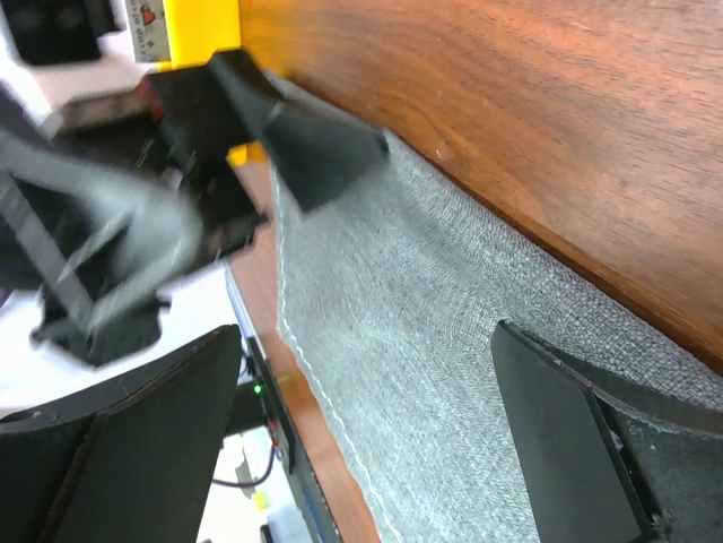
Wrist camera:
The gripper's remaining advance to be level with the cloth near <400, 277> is 0.050 meters.
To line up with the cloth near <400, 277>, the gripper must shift right.
